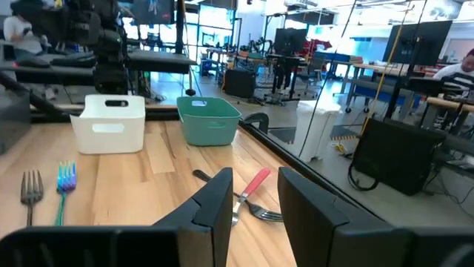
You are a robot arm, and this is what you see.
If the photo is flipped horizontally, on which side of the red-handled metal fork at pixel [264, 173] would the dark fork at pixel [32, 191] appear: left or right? right
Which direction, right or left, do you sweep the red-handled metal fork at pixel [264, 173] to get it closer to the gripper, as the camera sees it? left
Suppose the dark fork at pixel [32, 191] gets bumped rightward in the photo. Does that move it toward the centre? yes
